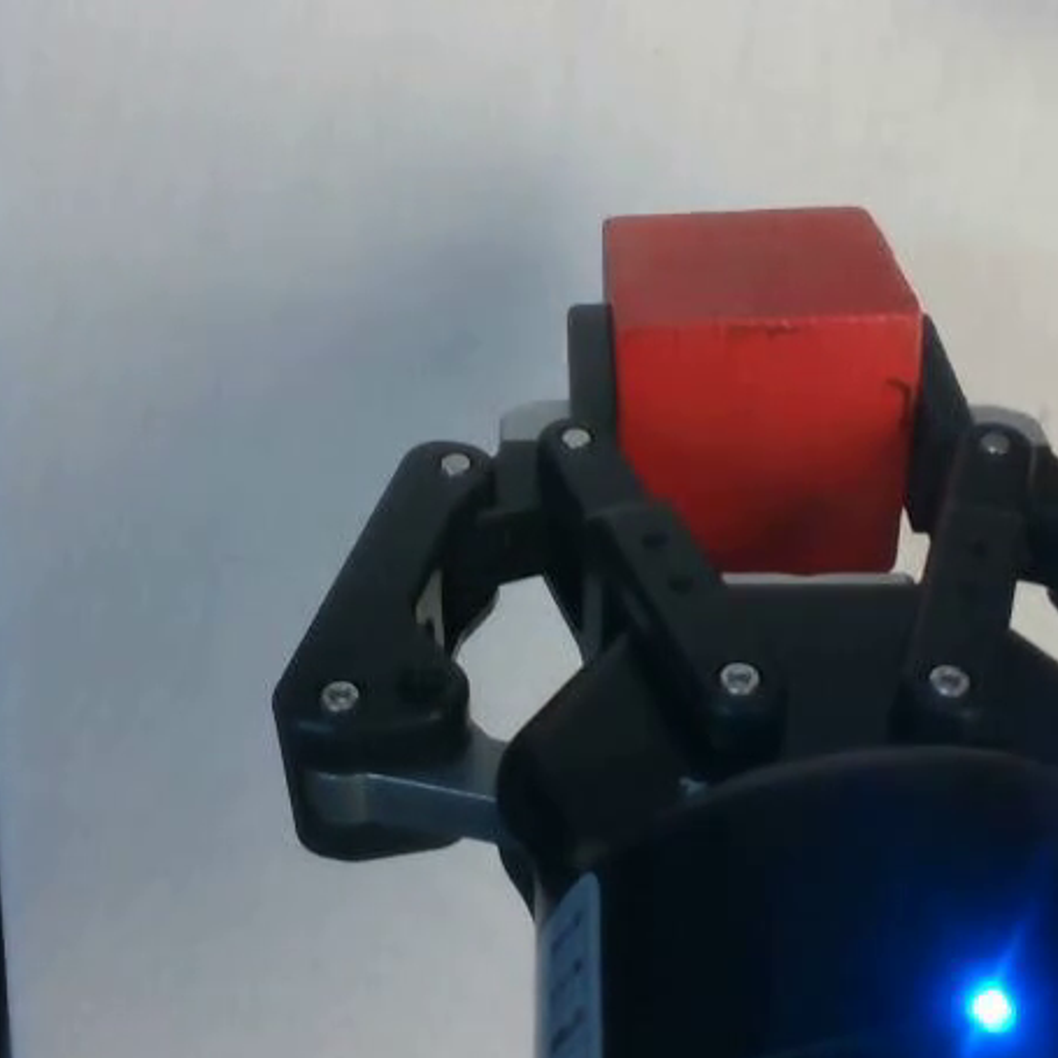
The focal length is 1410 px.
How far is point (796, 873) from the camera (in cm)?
11.3
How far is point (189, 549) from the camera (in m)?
0.409
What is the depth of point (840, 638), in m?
0.152
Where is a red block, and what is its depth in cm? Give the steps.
Position in the image: (768, 326)
Edges: (617, 391), (917, 391)
Size in the image = 917 - 617 = 300 px
True size ≈ 4.1 cm
Distance = focal length · true size / size in the image = 1410 · 4.1 / 300 = 19.3 cm
